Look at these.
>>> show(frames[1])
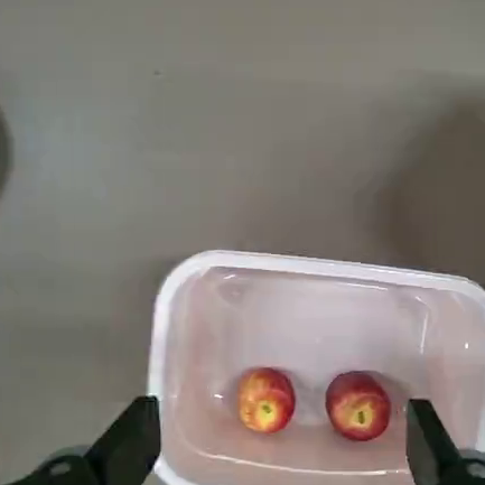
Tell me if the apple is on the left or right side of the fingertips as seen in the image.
right
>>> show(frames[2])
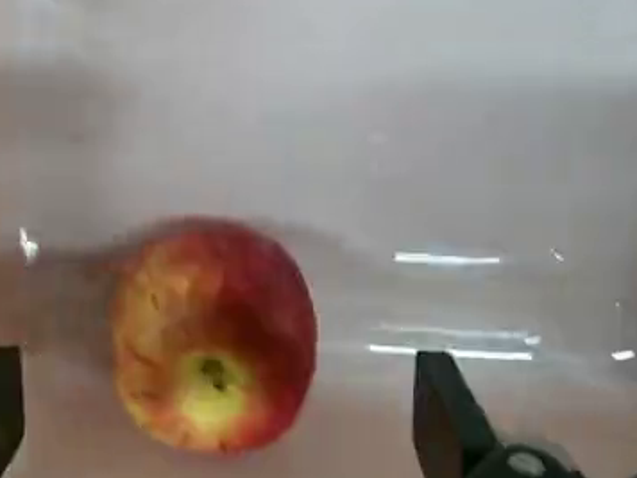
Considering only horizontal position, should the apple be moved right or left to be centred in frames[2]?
right
